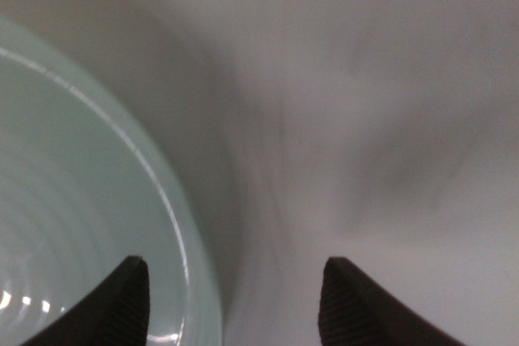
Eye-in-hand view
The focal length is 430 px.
In image space, the end effector points at the mint green bowl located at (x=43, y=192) after moving up.
In this image, the mint green bowl sits on the gripper's left.
The mint green bowl lies at roughly 6in from the camera.
